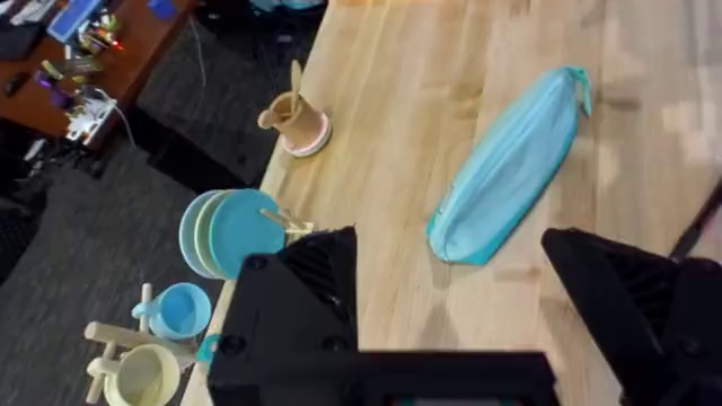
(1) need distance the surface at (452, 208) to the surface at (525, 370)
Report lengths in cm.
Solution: 30.9
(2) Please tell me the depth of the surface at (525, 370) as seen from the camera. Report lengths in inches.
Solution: 3.4
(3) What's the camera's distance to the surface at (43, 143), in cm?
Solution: 296.5
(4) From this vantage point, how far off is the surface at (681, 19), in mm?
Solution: 472
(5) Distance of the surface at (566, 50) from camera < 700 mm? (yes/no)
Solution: Yes.
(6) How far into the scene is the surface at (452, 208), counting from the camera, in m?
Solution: 0.389
